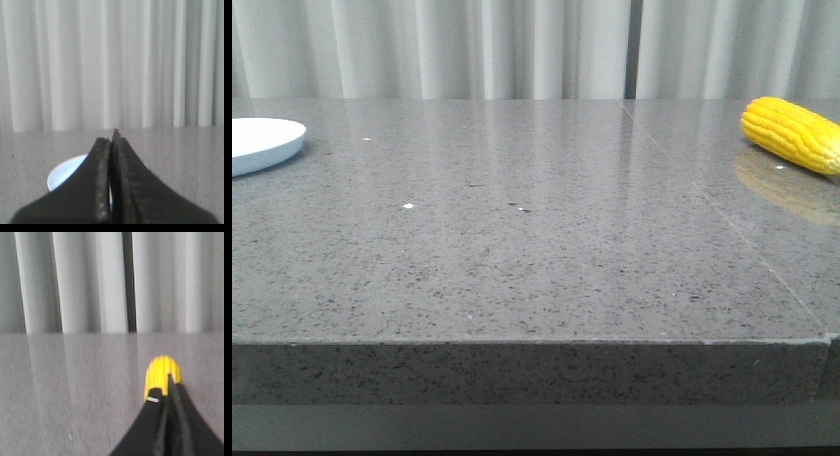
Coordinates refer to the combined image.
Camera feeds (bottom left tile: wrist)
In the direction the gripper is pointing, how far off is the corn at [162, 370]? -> Around 0.294 metres
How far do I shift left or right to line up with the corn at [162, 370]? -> Left by 0.005 metres
